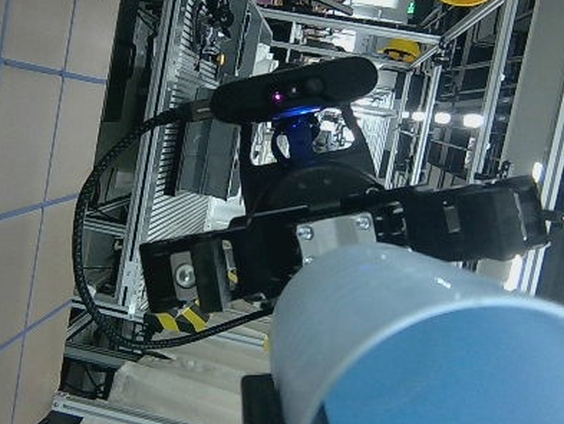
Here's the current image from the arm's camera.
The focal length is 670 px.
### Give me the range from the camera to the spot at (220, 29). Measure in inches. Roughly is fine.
90 in

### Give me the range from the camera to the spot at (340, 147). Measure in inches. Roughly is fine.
13 in

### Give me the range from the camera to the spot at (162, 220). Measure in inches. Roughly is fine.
87 in

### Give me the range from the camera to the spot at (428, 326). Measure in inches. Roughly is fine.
7 in

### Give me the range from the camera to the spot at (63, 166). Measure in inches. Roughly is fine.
48 in

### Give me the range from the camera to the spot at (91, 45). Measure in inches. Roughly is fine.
49 in

